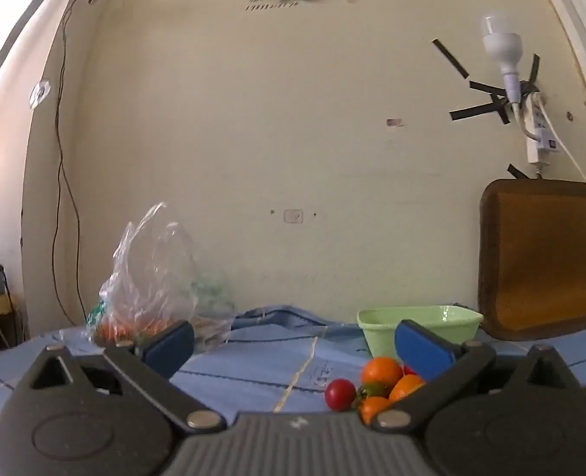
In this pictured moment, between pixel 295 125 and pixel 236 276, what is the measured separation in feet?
0.999

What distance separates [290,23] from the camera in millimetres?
582

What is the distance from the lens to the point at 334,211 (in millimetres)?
567

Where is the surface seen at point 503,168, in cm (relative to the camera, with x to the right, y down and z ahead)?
(40.8, -13.8, 51.7)

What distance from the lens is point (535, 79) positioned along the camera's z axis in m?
0.500

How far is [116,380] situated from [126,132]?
70.4 cm

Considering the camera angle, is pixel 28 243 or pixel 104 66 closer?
pixel 28 243

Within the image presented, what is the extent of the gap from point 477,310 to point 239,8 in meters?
0.818

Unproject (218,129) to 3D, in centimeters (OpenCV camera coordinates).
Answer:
(-14.9, -21.6, 60.1)

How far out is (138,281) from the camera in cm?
45.6

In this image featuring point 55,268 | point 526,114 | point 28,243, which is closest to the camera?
point 526,114

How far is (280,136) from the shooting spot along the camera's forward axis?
0.583 m

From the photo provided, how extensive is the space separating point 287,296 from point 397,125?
1.239ft

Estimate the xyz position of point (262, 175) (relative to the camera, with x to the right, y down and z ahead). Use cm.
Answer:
(-5.7, -11.6, 58.7)

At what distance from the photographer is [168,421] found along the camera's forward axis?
5.8 centimetres

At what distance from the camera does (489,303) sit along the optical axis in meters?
0.499

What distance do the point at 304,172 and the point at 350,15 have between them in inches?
14.90

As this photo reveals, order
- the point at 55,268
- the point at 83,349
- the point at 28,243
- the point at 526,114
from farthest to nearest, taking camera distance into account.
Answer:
the point at 55,268, the point at 28,243, the point at 526,114, the point at 83,349

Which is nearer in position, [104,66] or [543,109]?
[543,109]

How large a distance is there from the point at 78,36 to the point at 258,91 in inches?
22.93

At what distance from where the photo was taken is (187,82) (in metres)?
0.612

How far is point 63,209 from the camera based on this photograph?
633mm

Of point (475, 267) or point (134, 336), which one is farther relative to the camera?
point (475, 267)
